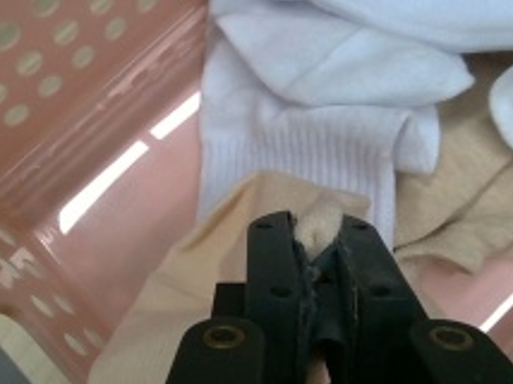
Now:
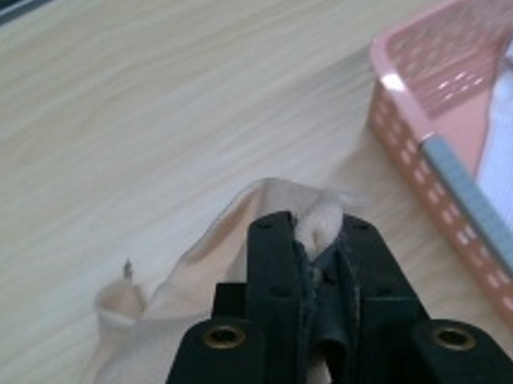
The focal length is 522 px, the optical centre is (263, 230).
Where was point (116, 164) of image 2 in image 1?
out of view
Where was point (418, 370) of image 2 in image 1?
on the gripper
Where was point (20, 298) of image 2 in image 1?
out of view
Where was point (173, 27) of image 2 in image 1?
out of view
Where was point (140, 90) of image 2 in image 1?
out of view
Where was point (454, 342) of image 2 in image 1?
on the gripper
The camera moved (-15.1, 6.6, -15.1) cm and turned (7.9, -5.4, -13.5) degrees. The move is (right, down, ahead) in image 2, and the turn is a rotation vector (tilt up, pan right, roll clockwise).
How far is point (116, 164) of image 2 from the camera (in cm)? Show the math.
Match in image 1: out of view, so can't triangulate
Estimated depth ≈ 35.6 cm
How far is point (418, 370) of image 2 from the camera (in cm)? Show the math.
Match in image 1: it moves with the camera, so can't triangulate
Estimated depth ≈ 7.0 cm
